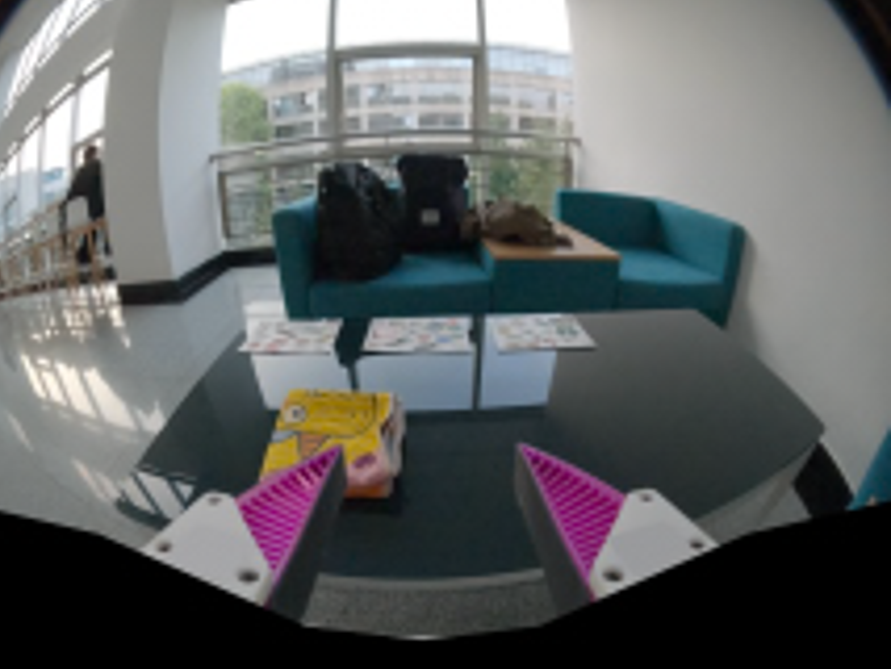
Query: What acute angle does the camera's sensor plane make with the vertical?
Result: About 28 degrees
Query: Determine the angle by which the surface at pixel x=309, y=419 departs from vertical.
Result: About 87 degrees
